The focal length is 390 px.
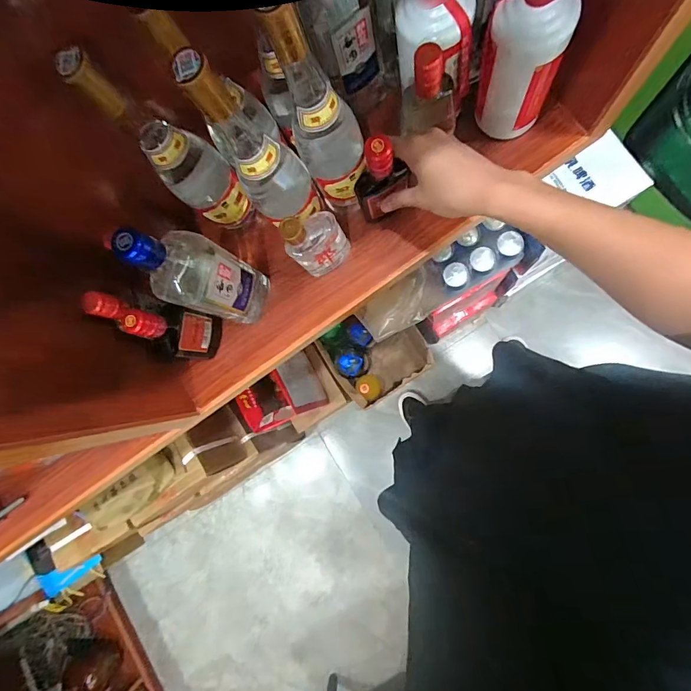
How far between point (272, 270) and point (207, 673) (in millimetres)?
1792

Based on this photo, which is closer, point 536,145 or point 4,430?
point 4,430

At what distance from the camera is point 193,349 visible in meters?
0.49

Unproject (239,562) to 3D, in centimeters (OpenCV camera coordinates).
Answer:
(-43.8, 89.7, 161.9)

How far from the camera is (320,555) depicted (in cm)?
159.2

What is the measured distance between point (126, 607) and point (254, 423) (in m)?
1.25

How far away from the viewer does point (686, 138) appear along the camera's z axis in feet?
3.30

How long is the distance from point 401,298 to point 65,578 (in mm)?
1599

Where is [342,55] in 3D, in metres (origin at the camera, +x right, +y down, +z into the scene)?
(-0.003, -0.312, 0.422)

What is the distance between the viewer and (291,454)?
1593 millimetres

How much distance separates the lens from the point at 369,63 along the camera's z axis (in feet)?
1.47

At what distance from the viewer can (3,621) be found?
4.440 ft

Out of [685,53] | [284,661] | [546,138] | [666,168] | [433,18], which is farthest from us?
[284,661]

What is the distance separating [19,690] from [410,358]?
1.92m

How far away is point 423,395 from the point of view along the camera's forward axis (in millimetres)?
1497

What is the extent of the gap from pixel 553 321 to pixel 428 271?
31.06 inches

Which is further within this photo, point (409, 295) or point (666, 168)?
point (666, 168)

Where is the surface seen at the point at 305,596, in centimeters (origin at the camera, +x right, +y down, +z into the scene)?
(-16.3, 101.4, 157.8)

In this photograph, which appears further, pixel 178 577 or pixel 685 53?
pixel 178 577

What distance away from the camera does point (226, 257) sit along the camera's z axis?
42.9 centimetres

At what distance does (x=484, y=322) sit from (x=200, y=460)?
109.7cm

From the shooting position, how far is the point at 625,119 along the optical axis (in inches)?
43.52

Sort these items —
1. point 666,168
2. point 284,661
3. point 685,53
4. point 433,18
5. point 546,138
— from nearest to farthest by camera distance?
1. point 433,18
2. point 546,138
3. point 685,53
4. point 666,168
5. point 284,661
